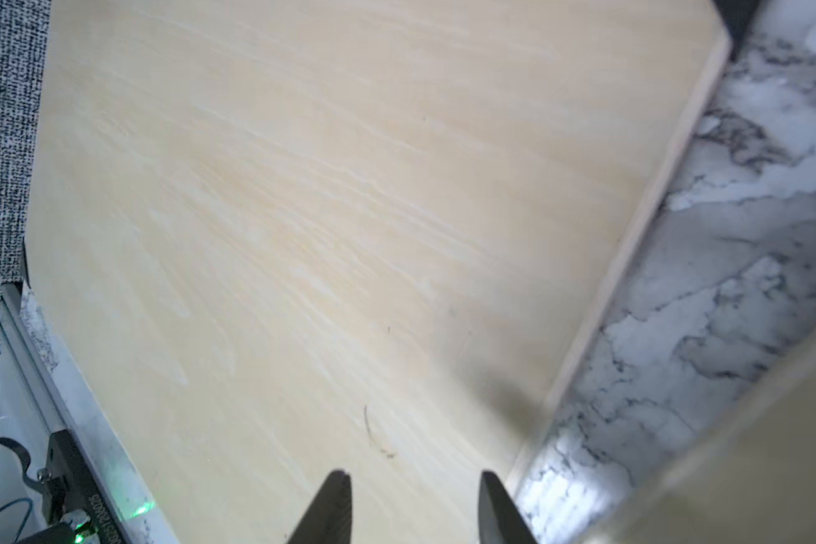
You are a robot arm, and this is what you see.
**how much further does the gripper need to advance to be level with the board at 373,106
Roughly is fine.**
About 0.10m, forward only.

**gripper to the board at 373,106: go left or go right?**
Left for the board at 373,106.

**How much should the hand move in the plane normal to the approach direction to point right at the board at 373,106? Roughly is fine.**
The gripper should go 0.02m to the left and 0.07m up.

